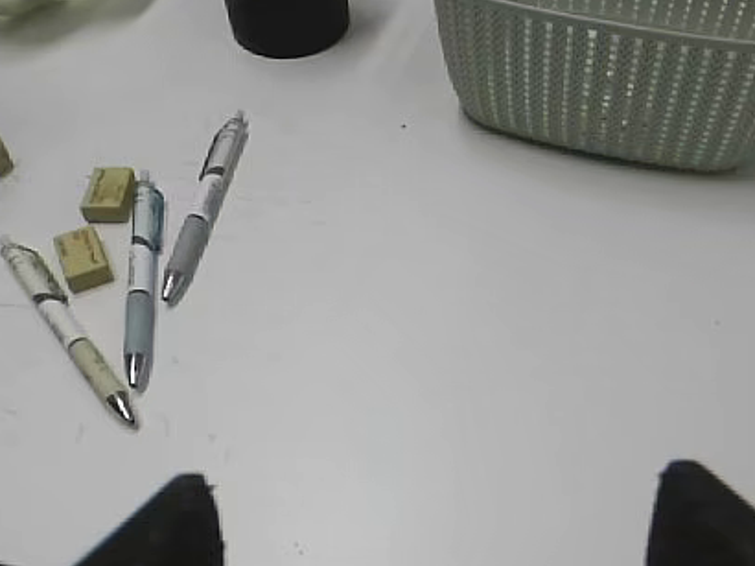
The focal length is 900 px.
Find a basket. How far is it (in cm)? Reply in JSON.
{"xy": [658, 50], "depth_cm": 43.3}
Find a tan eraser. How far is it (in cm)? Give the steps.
Position in the image: (81, 253)
Edges: (61, 266), (106, 251)
Apparent size = √((106 - 61)² + (266 - 251)²) = 47 px
True size ≈ 2.3 cm
Depth = focal length × true size / apparent size = 900 × 2.3 / 47 = 44.0 cm
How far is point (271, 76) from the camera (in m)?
0.56
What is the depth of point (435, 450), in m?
0.39
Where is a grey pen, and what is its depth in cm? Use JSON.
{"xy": [229, 142], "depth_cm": 51.3}
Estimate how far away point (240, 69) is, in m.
0.56
